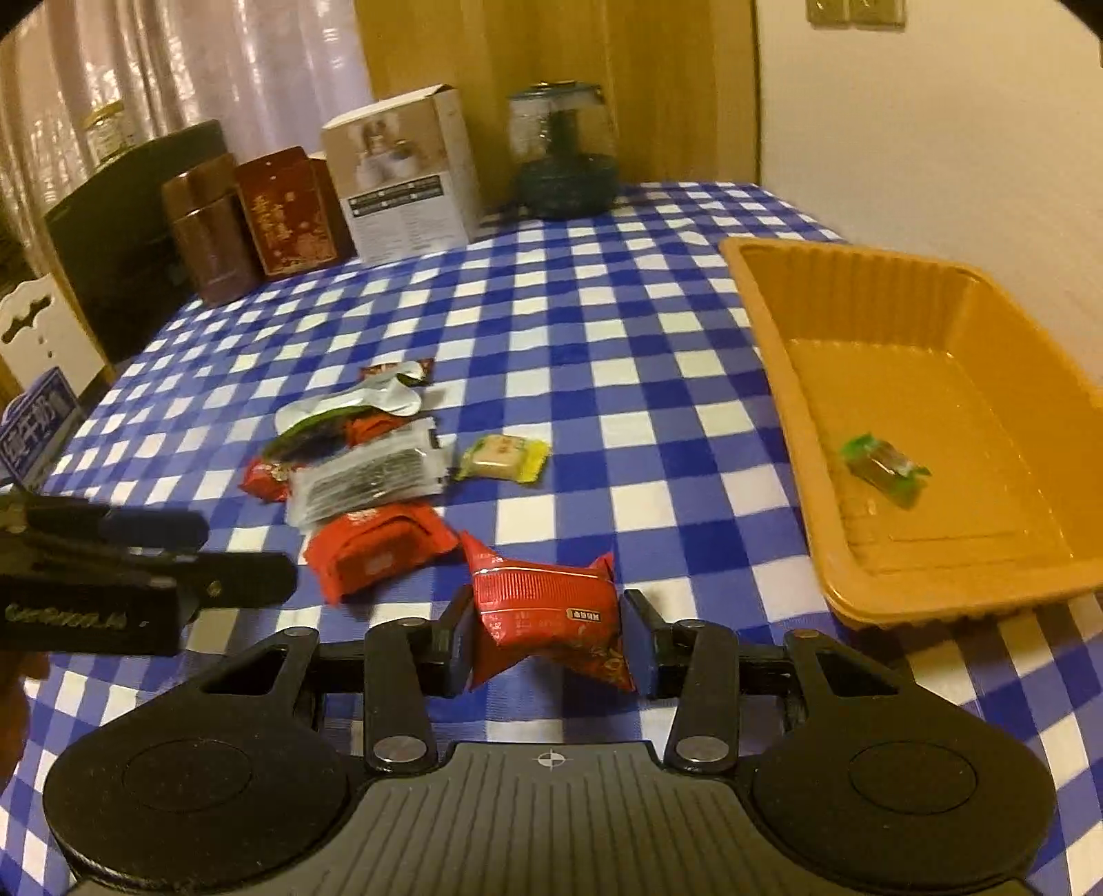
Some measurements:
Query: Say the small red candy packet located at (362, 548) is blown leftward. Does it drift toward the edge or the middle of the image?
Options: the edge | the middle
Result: the edge
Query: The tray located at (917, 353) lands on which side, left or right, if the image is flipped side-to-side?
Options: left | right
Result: left
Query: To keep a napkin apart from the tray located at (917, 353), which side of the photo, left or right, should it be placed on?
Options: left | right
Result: left
